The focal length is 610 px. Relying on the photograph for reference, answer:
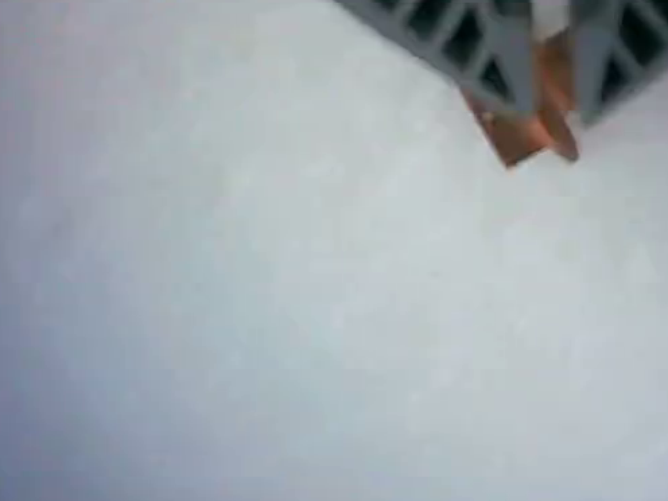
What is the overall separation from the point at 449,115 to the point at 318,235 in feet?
0.200

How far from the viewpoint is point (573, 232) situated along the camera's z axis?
0.608ft

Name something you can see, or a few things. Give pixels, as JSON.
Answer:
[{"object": "copper bolt", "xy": [527, 139]}]

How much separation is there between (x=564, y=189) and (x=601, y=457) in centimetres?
8.2

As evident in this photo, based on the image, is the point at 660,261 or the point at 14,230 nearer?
the point at 660,261

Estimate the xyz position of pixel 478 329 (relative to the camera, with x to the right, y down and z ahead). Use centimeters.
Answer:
(4.3, 2.3, 17.9)

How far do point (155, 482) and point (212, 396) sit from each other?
28mm

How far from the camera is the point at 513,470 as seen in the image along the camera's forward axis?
6.26 inches

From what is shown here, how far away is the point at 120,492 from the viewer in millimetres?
185

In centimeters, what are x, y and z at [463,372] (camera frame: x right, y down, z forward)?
(3.7, 3.5, 17.4)

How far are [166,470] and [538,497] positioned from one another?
0.347ft

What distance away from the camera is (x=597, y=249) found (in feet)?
0.593

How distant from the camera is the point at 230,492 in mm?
176

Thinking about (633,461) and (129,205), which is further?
(129,205)

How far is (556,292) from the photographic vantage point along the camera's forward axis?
17.8 cm

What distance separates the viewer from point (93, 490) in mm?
188

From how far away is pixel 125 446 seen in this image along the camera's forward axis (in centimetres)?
19.1
